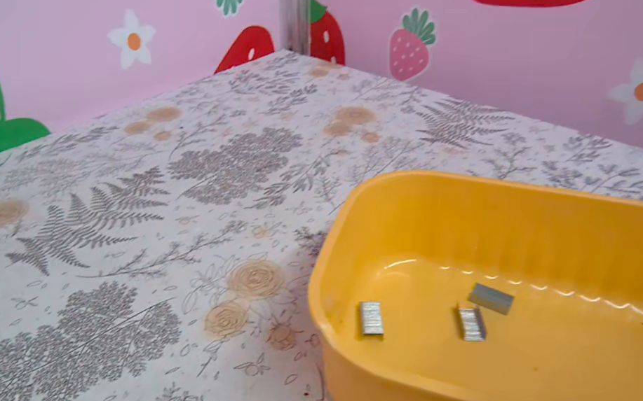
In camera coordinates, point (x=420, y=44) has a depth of 68.5 centimeters.
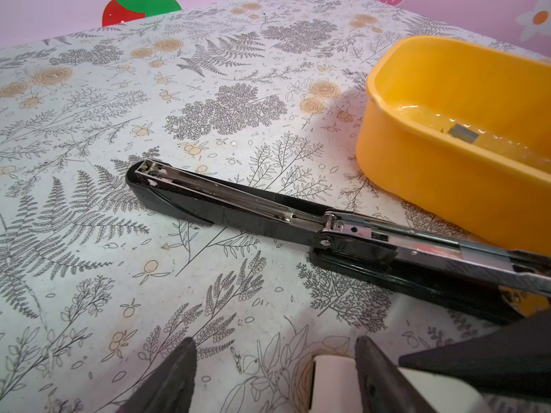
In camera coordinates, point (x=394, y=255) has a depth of 13.6 centimeters.
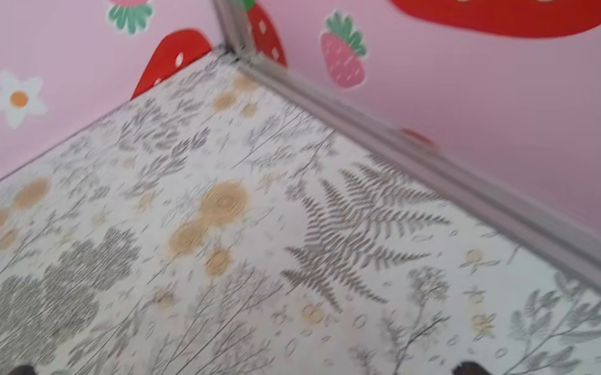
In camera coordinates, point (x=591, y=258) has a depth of 29.6 centimeters.
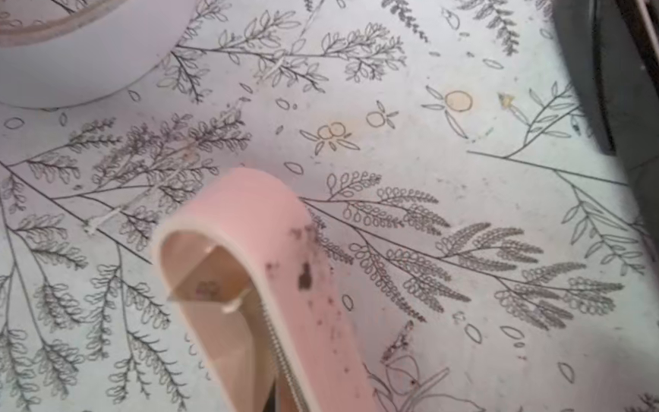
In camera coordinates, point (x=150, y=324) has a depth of 13.8 centimeters.
